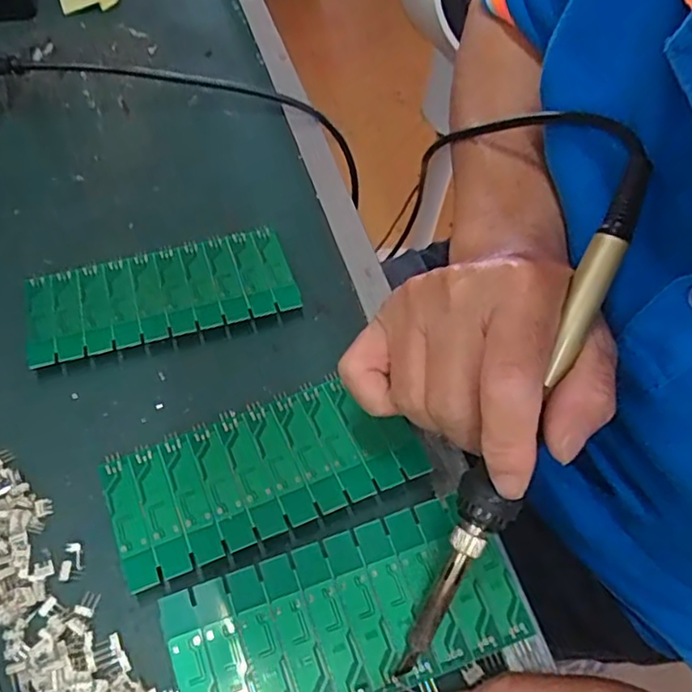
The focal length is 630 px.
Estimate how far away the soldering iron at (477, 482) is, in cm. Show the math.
Opposite edges: (631, 159), (440, 624)
Physical span parallel to the image plane ~ 18.7 cm
Apparent span = sqrt((631 - 440)**2 + (624 - 159)**2) = 503 px
Distance from the camera = focal length * physical span / apparent span = 630 * 18.7 / 503 = 23.4 cm
